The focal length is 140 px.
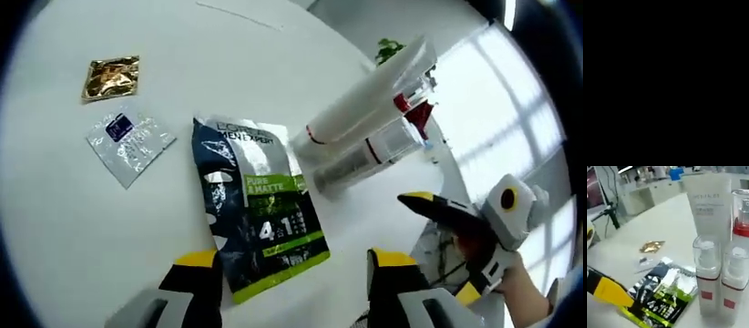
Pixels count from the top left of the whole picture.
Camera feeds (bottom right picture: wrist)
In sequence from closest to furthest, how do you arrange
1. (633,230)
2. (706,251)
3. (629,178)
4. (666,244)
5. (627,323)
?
(706,251), (627,323), (666,244), (633,230), (629,178)

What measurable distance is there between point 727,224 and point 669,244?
266 mm

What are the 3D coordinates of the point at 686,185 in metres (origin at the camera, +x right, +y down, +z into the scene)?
(0.024, -0.078, 0.163)

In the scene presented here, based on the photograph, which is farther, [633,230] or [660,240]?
[633,230]

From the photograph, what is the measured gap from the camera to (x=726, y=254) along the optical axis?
126mm

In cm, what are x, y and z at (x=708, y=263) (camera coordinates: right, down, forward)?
(4.4, 1.7, 14.3)

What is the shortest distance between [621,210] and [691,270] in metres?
3.732

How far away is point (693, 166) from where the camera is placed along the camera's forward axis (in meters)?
4.280

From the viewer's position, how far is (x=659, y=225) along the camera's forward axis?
0.571 meters

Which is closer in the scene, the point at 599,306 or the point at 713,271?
the point at 713,271

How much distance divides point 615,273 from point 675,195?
2.519 meters

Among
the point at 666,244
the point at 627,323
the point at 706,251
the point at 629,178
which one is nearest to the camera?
the point at 706,251

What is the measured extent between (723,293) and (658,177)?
4.543 metres

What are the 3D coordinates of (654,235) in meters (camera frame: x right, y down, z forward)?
(-0.047, -0.042, 0.496)

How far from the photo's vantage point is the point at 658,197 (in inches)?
113.32

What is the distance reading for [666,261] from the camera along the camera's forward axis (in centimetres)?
33.9

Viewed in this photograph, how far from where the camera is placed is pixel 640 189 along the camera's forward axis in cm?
330.6

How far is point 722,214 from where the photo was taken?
0.156 metres

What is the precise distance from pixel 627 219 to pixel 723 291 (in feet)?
12.228

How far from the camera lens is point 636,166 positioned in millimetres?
4505

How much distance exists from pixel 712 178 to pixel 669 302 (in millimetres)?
203

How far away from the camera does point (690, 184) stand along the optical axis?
15.8 centimetres

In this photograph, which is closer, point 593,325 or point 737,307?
point 737,307
